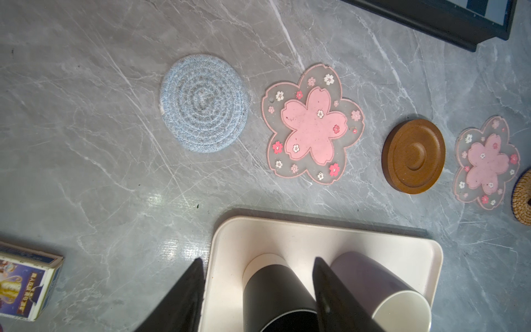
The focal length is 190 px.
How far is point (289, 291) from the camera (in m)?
0.183
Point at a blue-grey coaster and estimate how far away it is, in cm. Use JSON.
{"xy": [203, 92], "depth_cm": 22.5}
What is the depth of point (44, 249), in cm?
21.2
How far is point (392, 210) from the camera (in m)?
0.301
